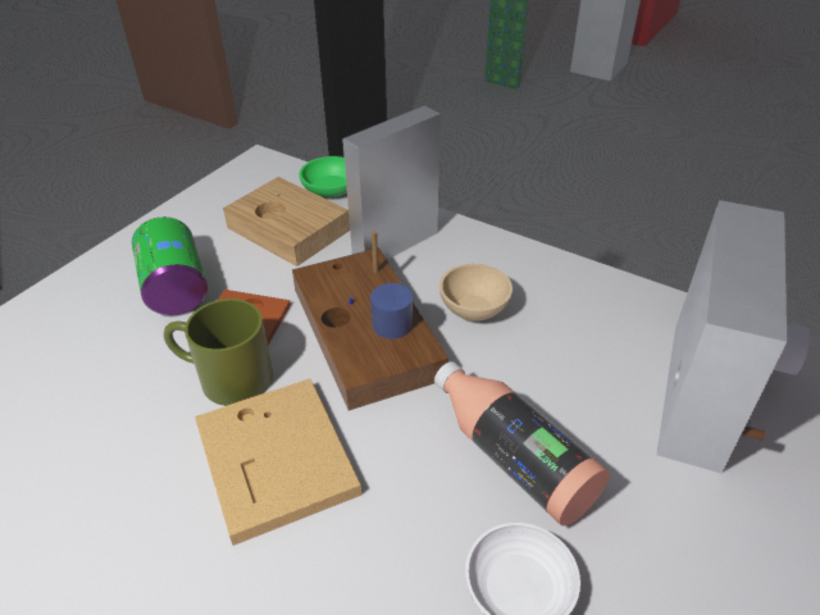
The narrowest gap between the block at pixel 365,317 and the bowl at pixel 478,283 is 33 mm.
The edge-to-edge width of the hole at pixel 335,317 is 33 mm.
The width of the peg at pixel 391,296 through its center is 45 mm.
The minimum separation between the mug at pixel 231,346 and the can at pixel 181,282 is 78 mm.
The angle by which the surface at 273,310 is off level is 1°.
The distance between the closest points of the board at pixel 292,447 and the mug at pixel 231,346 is 9 mm.
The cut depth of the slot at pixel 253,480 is 6 mm.
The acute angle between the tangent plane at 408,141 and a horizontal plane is 90°.
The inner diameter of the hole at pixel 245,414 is 17 mm.
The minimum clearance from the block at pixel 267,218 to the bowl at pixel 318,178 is 13 mm.
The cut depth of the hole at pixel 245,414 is 10 mm.
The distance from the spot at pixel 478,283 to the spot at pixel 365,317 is 154 mm.
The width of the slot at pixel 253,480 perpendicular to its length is 13 mm.
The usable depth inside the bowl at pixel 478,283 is 32 mm.
